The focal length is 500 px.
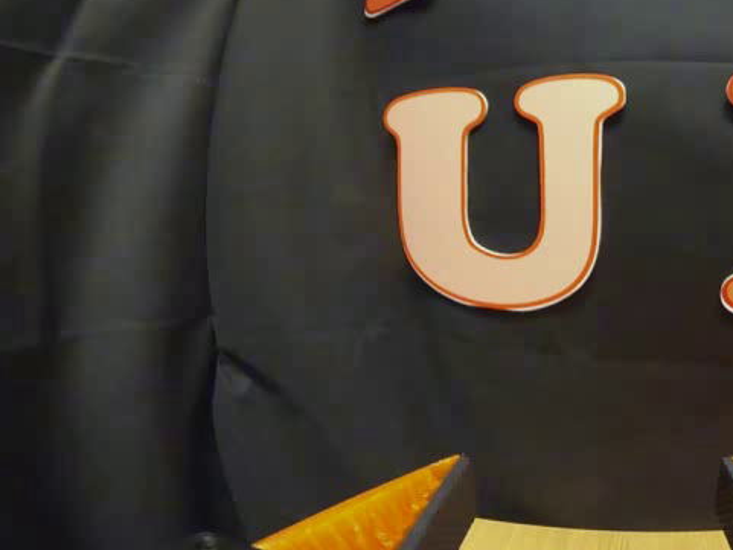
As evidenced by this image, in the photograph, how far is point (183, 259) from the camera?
715mm

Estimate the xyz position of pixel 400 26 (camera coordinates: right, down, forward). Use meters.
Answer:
(0.012, -0.410, 0.650)

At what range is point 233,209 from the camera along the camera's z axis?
0.737m

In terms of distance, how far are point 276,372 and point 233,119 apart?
17.02 inches

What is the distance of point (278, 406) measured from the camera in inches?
29.13

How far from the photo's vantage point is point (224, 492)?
743mm

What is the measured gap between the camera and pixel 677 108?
0.423 m

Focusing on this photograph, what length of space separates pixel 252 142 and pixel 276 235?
166 mm

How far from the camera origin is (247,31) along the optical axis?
721 mm

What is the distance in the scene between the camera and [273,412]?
29.21 inches

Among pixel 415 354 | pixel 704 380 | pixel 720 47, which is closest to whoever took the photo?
pixel 720 47

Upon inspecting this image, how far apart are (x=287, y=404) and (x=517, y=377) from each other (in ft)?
1.176

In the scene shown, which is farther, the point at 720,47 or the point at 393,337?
the point at 393,337

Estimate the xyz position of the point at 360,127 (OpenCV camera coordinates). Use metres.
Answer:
(-0.022, -0.240, 0.698)

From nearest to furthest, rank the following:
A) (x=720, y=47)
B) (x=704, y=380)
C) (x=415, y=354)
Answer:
(x=720, y=47)
(x=704, y=380)
(x=415, y=354)

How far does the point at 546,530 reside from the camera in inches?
24.98

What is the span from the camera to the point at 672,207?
45.0cm

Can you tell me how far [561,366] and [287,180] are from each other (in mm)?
490

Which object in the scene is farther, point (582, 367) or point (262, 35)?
point (262, 35)

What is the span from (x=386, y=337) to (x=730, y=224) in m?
0.485

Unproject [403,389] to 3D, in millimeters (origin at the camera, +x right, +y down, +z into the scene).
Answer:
(44, 185, 697)

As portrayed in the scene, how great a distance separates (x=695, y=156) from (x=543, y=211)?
19.7cm

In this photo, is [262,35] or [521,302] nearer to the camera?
[521,302]
